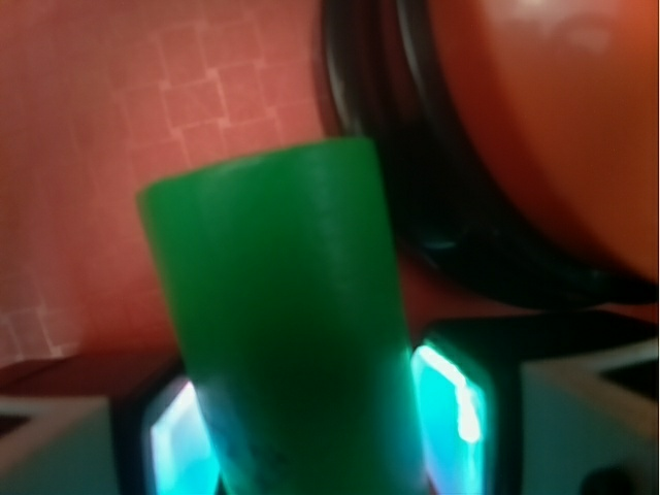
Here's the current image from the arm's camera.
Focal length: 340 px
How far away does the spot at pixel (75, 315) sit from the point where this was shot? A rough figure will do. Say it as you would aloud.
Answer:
Six centimetres.
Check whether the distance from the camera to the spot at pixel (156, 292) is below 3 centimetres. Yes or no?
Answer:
No.
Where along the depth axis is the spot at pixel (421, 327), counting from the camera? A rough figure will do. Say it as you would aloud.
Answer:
Seven centimetres.
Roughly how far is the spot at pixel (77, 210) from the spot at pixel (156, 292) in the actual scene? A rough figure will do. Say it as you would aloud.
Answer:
Two centimetres.
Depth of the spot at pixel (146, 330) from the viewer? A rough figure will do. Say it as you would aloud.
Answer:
Six centimetres.
